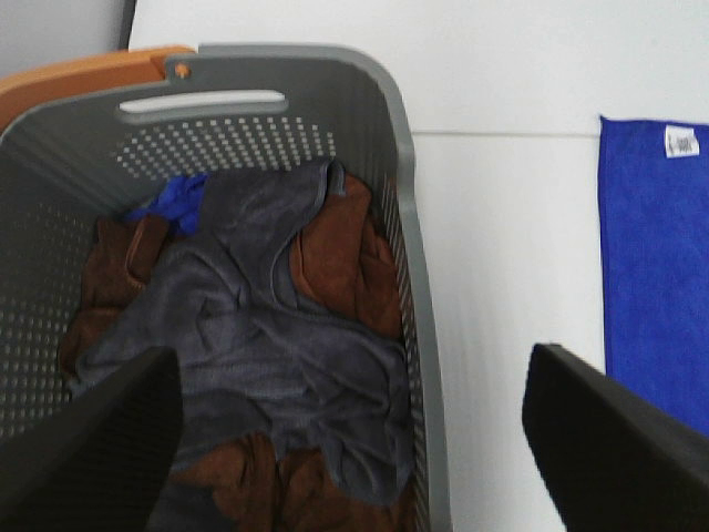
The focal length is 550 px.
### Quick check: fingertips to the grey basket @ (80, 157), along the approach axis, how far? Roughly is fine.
30 cm.

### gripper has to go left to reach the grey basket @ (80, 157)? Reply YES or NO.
YES.

